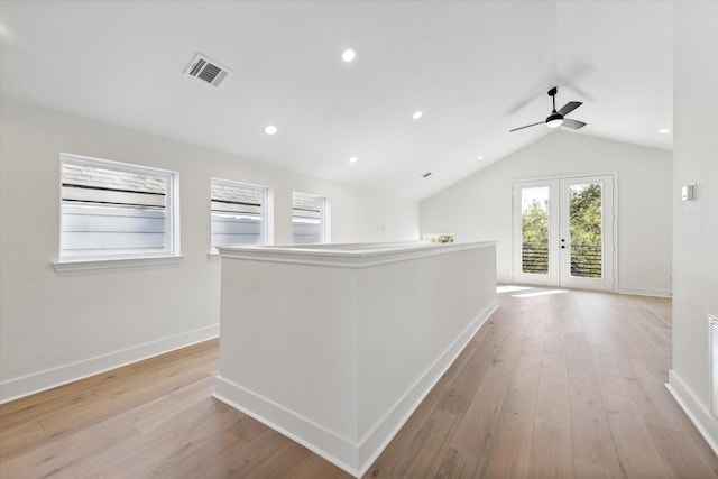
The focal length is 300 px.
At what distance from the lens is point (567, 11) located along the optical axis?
8.75 ft

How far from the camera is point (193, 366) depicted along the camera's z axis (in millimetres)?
2584

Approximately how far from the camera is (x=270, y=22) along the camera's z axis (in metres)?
2.10

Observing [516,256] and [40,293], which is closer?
[40,293]

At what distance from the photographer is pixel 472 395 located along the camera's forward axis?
2.06 metres

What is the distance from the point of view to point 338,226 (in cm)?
518

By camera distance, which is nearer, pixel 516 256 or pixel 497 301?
pixel 497 301

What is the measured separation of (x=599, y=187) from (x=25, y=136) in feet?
26.1

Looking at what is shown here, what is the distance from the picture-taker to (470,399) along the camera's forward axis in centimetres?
201

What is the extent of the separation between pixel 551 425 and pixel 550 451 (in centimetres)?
25

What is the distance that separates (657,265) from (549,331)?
3.67m

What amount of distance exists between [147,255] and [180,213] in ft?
1.63

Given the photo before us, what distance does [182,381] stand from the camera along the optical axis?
2301mm

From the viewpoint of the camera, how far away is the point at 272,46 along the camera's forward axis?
7.48 feet

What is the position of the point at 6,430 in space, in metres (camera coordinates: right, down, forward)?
(-2.08, 1.13, 1.76)

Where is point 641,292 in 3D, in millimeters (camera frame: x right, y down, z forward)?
(5108, 955, 5410)

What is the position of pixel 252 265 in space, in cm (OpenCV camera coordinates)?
(-67, 16, 188)

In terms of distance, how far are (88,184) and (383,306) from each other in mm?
2772

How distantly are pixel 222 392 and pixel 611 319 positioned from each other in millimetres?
4600

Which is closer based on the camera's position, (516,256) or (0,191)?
(0,191)

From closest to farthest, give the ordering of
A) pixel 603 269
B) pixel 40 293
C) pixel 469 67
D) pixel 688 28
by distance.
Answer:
pixel 688 28 < pixel 40 293 < pixel 469 67 < pixel 603 269

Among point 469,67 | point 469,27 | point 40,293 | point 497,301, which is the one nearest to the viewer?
point 40,293

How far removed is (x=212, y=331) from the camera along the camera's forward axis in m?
3.31
